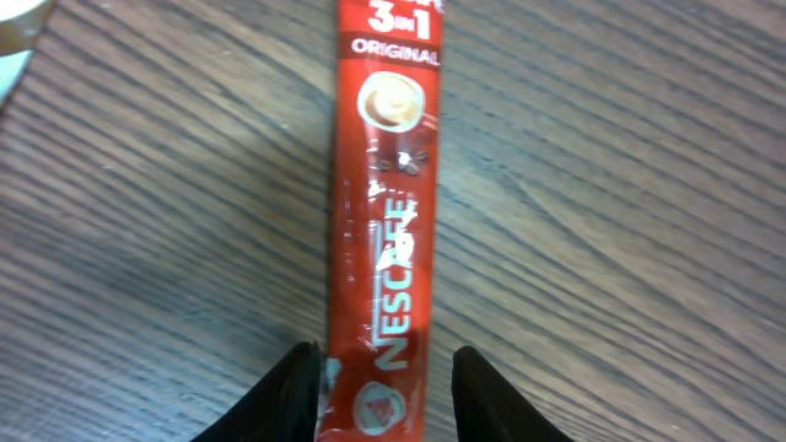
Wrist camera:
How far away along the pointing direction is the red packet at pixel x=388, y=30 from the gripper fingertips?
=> 46 millimetres forward.
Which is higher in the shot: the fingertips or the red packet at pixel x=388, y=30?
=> The red packet at pixel x=388, y=30.
